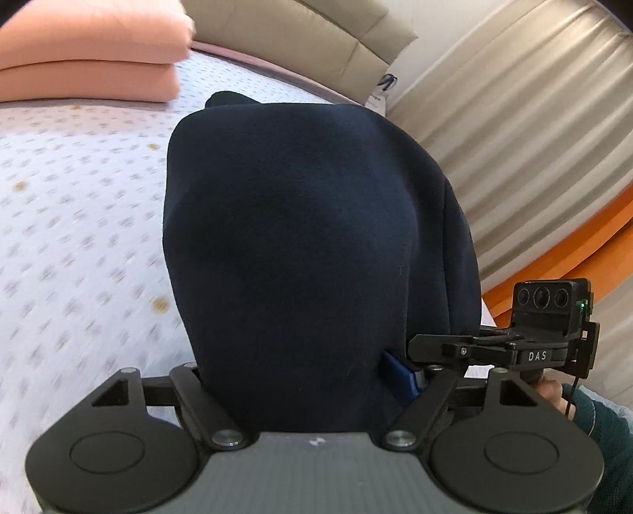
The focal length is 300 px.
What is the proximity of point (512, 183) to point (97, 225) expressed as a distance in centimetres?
177.5

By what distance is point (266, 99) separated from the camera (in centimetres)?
75.3

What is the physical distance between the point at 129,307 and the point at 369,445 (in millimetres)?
281

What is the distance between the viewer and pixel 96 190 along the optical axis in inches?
11.15

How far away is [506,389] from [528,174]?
67.63 inches

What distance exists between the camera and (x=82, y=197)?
0.869 feet

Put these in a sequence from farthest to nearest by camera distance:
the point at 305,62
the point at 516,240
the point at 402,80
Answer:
the point at 402,80
the point at 516,240
the point at 305,62

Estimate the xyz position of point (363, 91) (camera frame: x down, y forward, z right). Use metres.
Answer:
(-1.049, 1.376, 0.255)

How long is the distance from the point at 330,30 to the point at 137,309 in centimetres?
137.0

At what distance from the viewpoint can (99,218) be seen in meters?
0.271

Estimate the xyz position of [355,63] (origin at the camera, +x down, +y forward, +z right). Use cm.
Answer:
(-110.5, 119.1, 19.4)

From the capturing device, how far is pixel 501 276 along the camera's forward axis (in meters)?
1.420

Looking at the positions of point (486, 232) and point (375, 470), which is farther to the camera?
point (486, 232)

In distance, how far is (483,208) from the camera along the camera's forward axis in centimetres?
147.0

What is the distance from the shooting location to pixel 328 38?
0.994m

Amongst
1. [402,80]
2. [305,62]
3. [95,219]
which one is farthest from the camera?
[402,80]

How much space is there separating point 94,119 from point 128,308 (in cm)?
34.8

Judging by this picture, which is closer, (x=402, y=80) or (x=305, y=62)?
(x=305, y=62)

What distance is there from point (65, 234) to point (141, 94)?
356mm

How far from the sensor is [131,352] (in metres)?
0.233

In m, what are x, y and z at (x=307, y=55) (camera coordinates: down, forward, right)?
(-0.995, 1.019, -0.046)

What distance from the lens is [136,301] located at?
262mm

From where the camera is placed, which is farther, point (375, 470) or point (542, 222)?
point (542, 222)
